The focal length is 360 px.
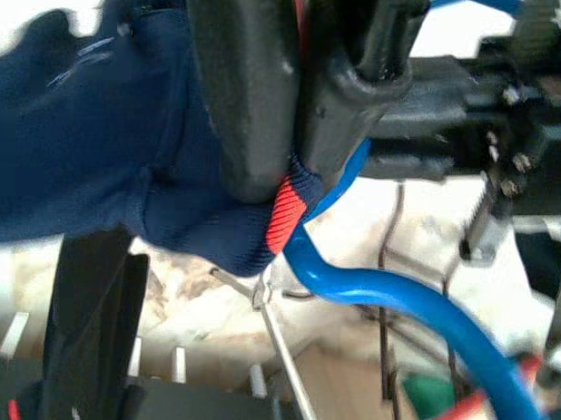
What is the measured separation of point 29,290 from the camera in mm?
1024

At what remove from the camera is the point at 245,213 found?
87mm

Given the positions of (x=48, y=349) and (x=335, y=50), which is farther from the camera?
(x=48, y=349)

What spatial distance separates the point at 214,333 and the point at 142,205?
122.0 cm

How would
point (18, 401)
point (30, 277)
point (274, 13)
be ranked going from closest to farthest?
1. point (274, 13)
2. point (18, 401)
3. point (30, 277)

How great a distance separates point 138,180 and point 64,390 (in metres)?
0.518

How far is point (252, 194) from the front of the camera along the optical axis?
0.267 ft

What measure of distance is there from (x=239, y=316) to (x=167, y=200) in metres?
1.173

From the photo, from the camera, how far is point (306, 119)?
0.207 feet

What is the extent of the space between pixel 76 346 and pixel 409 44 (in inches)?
22.93

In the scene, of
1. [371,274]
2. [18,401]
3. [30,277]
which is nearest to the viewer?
[371,274]

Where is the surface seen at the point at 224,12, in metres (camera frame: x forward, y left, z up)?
(0.060, 0.009, 0.033)

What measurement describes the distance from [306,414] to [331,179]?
32.14 inches

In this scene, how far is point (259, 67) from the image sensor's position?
61mm

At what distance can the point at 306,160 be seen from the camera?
68 mm

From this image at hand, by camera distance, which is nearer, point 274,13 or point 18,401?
point 274,13

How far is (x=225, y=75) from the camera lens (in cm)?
6.3

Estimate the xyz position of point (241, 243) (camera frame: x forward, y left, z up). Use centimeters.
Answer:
(8.8, 0.9, -0.8)

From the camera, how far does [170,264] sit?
3.379 ft

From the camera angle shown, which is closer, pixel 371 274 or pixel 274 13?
pixel 274 13

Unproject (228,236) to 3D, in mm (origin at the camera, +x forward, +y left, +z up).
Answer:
(89, 13, -7)

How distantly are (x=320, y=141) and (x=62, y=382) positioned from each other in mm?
564

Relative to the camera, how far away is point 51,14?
0.590 ft
